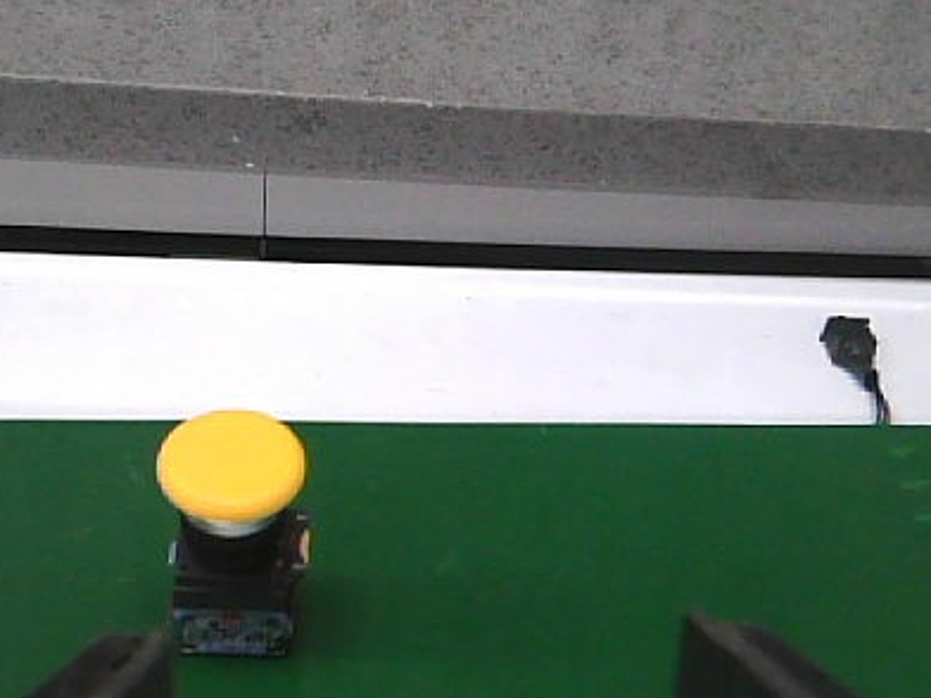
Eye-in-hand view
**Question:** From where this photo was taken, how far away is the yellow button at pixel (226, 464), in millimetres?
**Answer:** 303 millimetres

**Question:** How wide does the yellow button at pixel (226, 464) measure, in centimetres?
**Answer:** 3.8 centimetres

